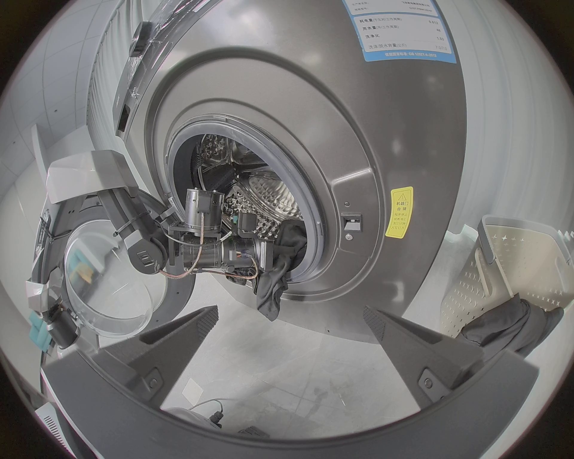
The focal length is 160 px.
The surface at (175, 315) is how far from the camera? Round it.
15 in

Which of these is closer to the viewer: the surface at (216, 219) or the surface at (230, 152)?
the surface at (216, 219)

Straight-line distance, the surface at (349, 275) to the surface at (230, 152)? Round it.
22 in

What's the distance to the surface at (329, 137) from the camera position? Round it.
5 in

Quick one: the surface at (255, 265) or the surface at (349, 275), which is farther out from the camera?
the surface at (255, 265)

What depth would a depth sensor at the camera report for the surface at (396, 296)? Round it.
8 in

